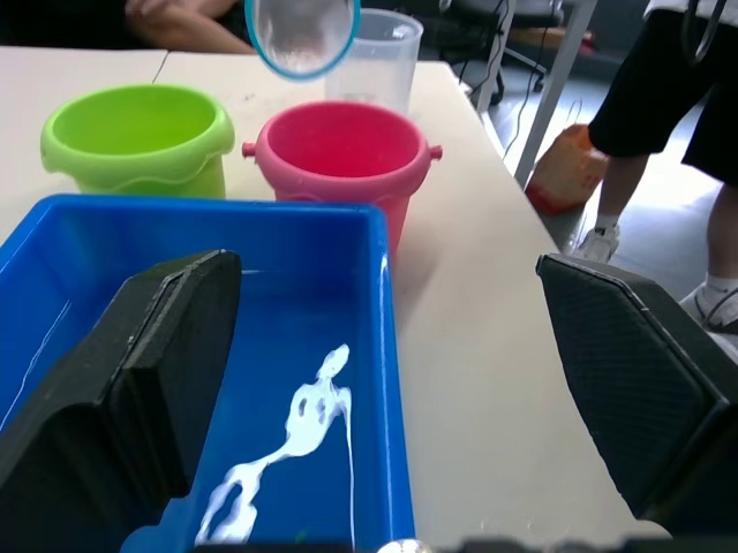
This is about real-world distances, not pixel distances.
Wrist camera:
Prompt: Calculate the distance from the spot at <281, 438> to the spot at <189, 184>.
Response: About 17.7cm, straight-line.

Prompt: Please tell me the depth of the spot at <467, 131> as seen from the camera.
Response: Depth: 57.4cm.

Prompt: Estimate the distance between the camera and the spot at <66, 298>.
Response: The spot at <66, 298> sits about 26.9cm away.

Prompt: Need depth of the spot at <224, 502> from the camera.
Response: Estimated at 20.9cm.

